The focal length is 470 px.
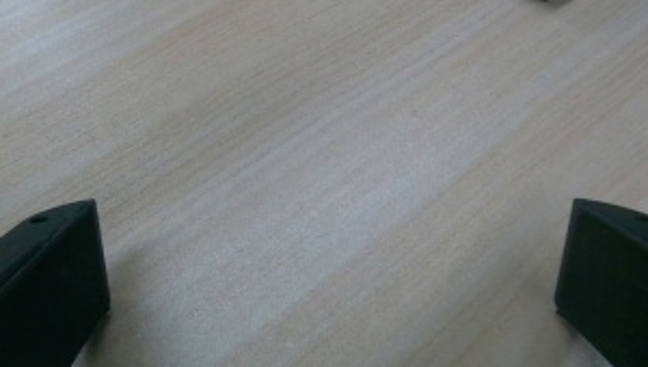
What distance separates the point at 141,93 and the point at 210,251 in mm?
49

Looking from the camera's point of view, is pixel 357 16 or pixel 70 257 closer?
pixel 70 257

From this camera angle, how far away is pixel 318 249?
106mm

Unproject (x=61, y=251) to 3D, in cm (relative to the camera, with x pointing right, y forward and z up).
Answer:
(-4.0, 6.9, -1.0)

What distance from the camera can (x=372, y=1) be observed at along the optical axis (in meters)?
0.143

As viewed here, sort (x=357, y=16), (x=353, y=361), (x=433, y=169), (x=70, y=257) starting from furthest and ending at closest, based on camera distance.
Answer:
(x=357, y=16), (x=433, y=169), (x=353, y=361), (x=70, y=257)

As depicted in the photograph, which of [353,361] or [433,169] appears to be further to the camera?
[433,169]

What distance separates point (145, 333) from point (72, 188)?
0.131 ft

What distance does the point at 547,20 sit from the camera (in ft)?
0.471

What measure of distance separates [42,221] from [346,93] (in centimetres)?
8.0

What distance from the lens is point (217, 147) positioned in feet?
0.380

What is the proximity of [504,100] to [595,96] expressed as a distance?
1.00 inches

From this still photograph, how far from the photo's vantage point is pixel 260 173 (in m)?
0.113

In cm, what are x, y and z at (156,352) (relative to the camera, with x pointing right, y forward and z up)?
(-3.4, 9.3, -3.5)

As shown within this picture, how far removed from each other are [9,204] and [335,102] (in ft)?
0.274

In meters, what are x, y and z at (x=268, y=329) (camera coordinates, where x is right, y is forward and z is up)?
(-0.012, 0.097, -0.030)

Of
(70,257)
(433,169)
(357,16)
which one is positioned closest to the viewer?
(70,257)

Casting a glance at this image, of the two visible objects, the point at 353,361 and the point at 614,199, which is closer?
the point at 353,361

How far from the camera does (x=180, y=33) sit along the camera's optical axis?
13.2 cm

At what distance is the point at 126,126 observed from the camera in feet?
0.382

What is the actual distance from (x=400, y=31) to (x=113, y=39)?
0.082 m

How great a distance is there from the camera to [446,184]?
0.116 m

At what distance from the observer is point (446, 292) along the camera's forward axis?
4.09 inches
